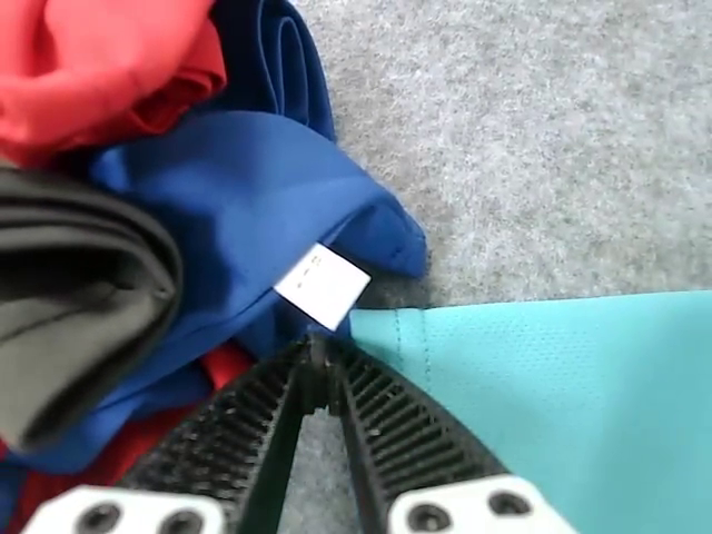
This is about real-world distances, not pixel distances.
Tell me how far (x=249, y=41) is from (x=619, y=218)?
0.12 m

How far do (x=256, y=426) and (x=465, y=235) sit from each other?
0.286ft

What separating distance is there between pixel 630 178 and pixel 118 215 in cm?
14.1

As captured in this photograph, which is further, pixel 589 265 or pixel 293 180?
pixel 589 265

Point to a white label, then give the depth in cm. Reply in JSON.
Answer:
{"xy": [320, 285], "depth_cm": 10.8}

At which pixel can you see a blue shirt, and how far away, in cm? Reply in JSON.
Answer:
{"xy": [257, 200], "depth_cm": 11.4}

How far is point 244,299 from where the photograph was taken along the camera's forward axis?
109 mm

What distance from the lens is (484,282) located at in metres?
0.15

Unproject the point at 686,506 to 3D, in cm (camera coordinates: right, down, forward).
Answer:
(7.8, 5.6, 11.5)

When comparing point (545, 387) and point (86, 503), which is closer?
point (86, 503)

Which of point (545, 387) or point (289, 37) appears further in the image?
point (289, 37)

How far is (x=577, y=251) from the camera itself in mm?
146

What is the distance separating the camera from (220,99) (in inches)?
5.64

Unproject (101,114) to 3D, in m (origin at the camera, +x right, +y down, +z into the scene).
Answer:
(-0.038, -0.023, 0.079)

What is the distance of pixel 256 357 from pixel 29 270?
0.06 metres

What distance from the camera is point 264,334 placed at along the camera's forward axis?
0.12 meters

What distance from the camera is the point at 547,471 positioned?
0.397 ft

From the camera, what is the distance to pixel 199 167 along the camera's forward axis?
0.383ft

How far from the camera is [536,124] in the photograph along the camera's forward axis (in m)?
0.16
